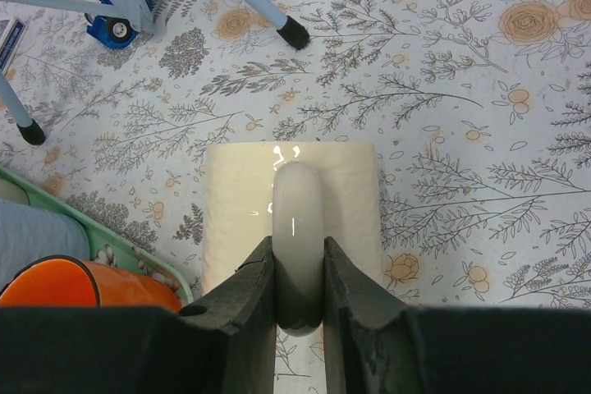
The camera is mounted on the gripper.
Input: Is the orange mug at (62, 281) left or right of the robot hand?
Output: left
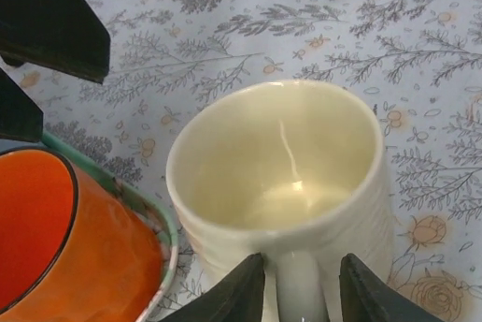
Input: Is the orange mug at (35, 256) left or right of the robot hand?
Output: left
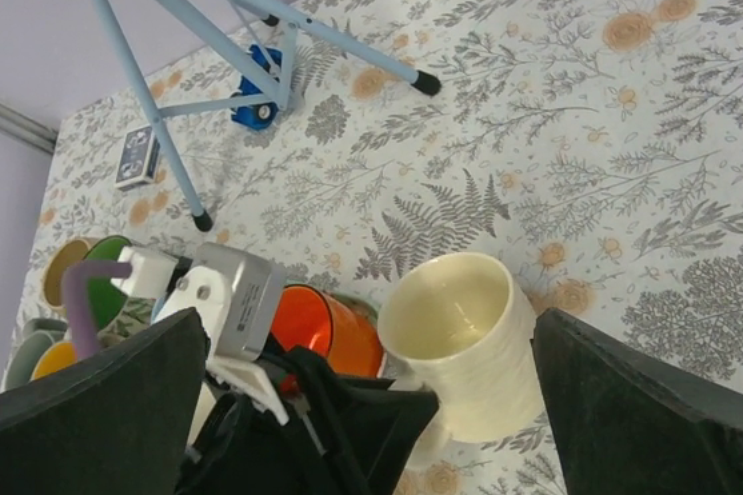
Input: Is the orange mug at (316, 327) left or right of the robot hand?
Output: left
